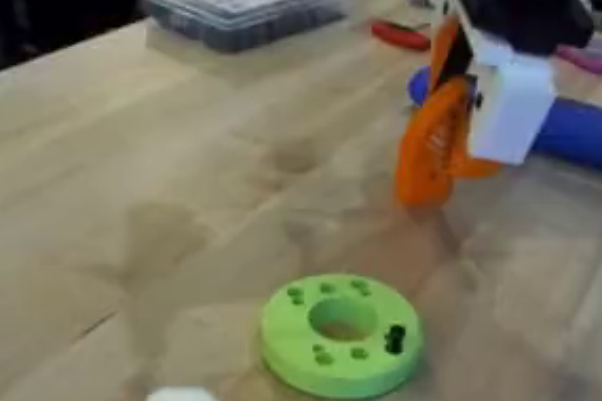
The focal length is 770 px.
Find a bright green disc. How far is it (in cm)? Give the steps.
Location: (343, 338)
Endpoints: (260, 336), (421, 336)
Span in the image = 421 - 260 = 161 px
True span ≈ 8.6 cm
Distance = focal length * true span / span in the image = 770 * 8.6 / 161 = 41.1 cm
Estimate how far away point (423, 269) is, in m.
0.503
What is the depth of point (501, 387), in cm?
41.9
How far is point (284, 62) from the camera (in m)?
0.762
